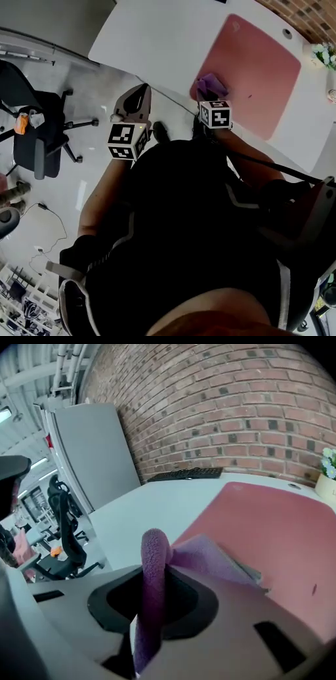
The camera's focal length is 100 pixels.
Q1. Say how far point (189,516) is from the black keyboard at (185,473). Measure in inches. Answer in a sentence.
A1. It comes to 13.7 in.

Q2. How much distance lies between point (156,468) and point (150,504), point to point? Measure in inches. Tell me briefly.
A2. Around 21.8 in.

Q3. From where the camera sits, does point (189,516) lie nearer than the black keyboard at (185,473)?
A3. Yes.

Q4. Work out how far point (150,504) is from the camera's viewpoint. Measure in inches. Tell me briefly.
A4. 13.2 in.

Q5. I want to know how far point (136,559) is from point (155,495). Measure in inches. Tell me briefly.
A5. About 11.4 in, straight-line.

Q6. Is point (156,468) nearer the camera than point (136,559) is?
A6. No.

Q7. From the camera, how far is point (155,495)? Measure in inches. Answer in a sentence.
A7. It's roughly 15.8 in from the lens.

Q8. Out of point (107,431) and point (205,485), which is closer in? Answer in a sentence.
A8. Pretty sure it's point (205,485).

